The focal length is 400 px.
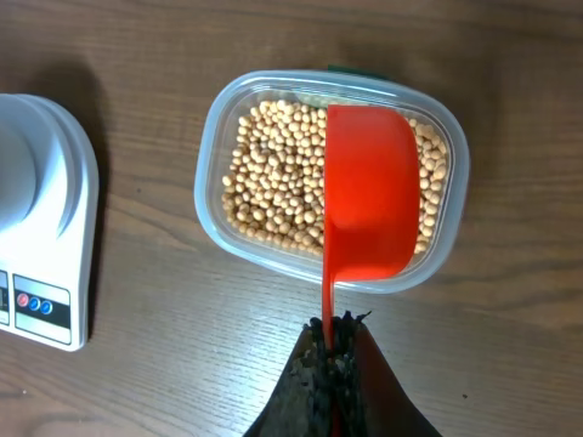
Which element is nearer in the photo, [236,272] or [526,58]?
[526,58]

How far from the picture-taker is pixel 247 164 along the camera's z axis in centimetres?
26.5

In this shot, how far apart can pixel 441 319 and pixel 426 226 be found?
0.09 m

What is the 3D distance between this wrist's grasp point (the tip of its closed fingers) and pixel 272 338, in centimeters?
23.9

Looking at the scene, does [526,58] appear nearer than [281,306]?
Yes

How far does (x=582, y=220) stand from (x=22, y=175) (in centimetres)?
41.1

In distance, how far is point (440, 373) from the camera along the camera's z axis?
281 mm

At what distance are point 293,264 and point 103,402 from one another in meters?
0.27

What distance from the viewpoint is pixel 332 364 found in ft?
0.26

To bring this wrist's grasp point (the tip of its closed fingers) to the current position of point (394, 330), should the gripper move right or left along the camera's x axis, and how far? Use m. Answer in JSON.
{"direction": "right", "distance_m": 0.069}

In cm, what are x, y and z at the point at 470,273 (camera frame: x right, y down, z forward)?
(12.8, 3.9, 27.1)

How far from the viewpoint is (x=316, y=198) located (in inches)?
10.05

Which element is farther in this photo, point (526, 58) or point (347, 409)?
point (526, 58)

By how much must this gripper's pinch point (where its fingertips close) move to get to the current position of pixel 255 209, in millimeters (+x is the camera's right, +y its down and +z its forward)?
(-31, -40, 169)

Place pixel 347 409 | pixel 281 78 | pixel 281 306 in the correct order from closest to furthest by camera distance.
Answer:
pixel 347 409 < pixel 281 78 < pixel 281 306

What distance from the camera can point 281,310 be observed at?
0.32 metres

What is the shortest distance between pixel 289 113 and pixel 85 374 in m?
0.32

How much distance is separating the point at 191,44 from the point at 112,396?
32.5 centimetres

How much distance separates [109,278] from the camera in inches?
14.67

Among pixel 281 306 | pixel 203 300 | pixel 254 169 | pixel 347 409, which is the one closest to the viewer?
pixel 347 409

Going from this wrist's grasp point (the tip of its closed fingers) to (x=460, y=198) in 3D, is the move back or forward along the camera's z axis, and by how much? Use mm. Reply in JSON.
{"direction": "forward", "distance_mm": 115}

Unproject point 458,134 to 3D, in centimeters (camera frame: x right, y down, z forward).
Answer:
(9.0, -4.5, 20.4)

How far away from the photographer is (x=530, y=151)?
0.834 feet

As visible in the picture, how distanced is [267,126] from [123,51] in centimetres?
18.3

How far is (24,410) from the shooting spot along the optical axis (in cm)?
41.7

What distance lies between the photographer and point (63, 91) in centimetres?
37.8

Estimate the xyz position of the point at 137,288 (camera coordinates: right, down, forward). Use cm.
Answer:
(-13.6, 6.2, 36.3)
